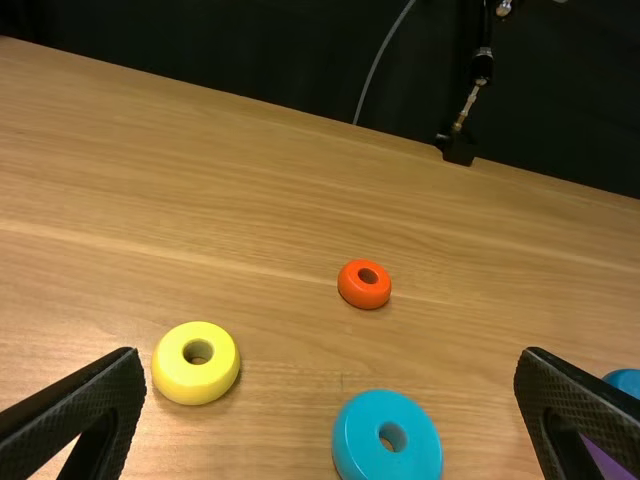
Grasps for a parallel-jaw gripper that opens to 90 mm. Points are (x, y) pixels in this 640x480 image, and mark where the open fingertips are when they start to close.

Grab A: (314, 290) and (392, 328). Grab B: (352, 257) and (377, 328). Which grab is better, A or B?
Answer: B

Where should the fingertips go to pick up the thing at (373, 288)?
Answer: [[326, 272], [399, 307]]

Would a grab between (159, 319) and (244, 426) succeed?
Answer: Yes

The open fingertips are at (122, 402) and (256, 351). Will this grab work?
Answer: Yes

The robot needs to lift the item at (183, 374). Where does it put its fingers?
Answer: [[132, 369], [255, 372]]

